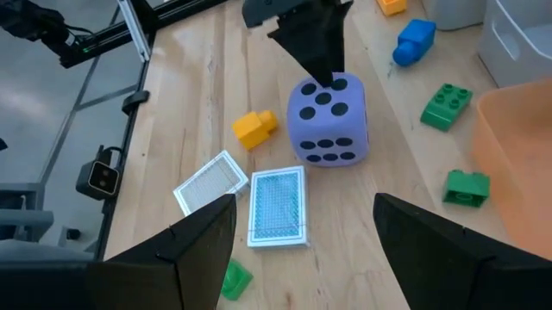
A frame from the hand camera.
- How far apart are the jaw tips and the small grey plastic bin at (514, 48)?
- about 28.9cm
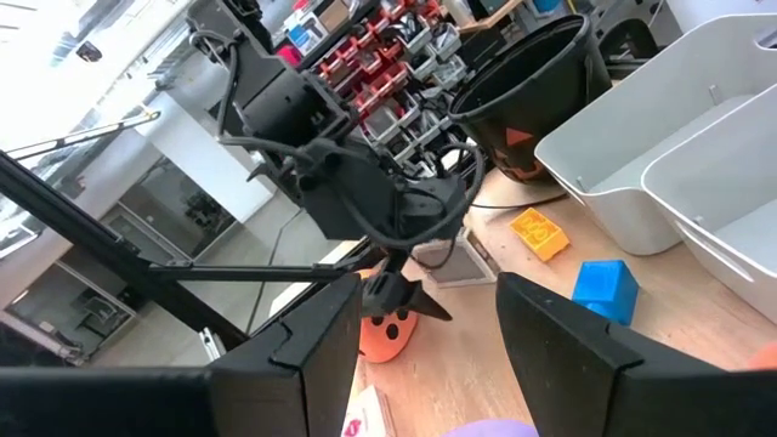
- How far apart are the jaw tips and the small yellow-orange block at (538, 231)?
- about 32.0cm
